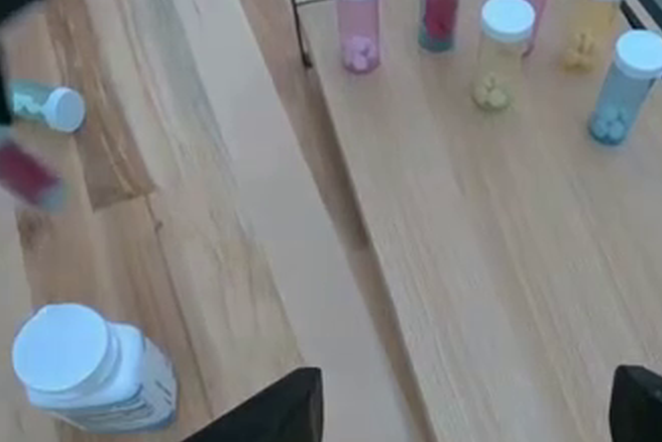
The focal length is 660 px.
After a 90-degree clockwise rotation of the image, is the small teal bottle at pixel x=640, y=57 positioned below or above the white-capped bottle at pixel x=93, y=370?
below
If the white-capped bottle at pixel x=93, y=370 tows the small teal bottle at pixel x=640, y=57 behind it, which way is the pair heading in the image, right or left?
left
